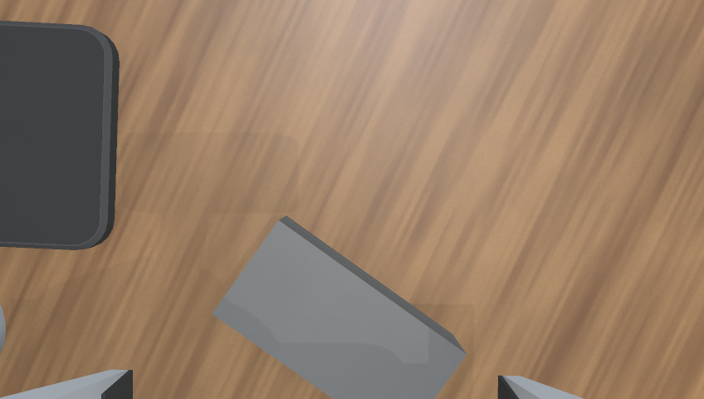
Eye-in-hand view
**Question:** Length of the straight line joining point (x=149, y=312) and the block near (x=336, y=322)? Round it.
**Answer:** 0.07 m

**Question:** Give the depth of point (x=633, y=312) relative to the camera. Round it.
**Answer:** 0.18 m

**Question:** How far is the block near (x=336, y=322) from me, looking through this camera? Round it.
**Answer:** 0.15 m

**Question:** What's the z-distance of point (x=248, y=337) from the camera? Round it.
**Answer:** 0.15 m

